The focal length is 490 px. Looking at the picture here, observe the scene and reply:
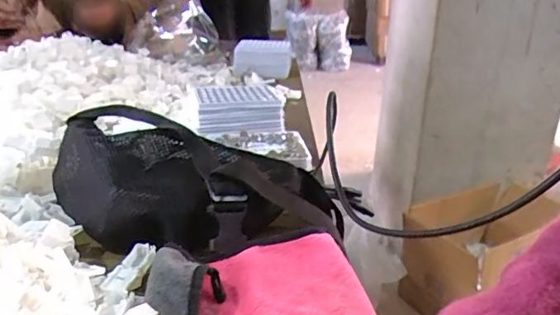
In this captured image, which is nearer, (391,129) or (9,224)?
(9,224)

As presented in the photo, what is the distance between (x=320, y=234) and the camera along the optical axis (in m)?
0.450

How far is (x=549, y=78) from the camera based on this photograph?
1.581 m

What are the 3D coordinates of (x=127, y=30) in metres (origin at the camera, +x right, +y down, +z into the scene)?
(-0.492, -0.412, 1.587)

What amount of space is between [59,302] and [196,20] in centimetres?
126.6

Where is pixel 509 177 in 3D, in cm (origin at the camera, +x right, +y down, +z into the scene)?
(76.7, 6.8, 164.3)

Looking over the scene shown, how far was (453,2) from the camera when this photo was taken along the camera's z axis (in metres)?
1.499

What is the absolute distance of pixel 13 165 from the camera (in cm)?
53.0

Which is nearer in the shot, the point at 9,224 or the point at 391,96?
the point at 9,224

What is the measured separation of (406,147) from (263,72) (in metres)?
0.898

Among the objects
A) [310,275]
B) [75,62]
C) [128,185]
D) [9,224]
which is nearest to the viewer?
[9,224]

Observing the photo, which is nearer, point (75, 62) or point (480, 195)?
point (75, 62)

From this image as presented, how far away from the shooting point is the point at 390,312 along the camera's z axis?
1.503 meters

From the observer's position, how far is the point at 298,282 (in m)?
0.412

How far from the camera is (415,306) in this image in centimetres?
154.0

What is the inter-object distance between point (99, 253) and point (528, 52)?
4.956ft

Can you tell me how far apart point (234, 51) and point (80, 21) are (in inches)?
21.58

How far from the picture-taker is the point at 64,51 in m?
0.819

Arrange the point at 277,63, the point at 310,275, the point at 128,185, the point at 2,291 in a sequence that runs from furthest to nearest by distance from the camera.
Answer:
the point at 277,63 → the point at 128,185 → the point at 310,275 → the point at 2,291

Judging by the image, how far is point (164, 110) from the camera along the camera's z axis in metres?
0.819

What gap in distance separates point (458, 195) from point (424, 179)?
130mm

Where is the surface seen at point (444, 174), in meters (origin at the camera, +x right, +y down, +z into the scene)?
(0.538, 0.055, 1.603)

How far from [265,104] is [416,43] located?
1107 mm
